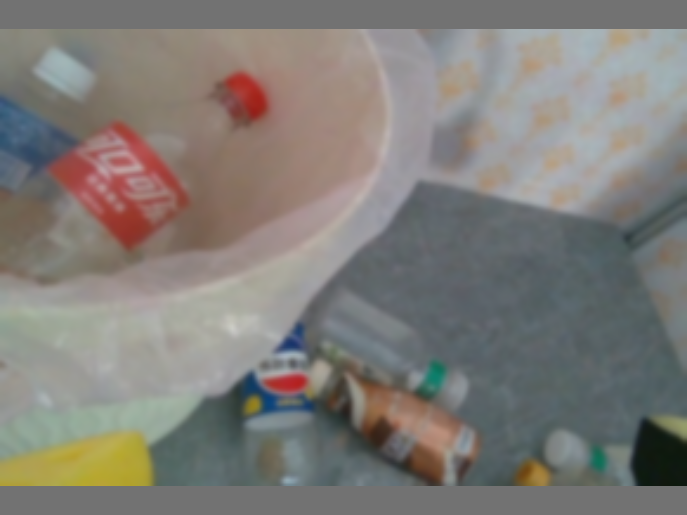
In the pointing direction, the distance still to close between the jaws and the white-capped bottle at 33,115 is 231 mm.
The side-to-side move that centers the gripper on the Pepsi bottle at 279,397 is 85 mm left.
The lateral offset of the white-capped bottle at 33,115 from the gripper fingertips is 217 mm left.
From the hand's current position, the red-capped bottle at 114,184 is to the left.
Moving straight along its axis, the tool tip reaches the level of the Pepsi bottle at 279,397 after 227 mm.
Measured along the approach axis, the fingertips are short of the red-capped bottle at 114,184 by 174 mm.
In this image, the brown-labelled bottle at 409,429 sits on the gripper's right.
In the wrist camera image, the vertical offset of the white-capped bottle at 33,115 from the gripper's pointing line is 22 mm up.
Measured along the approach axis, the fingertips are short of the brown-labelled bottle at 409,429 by 247 mm.
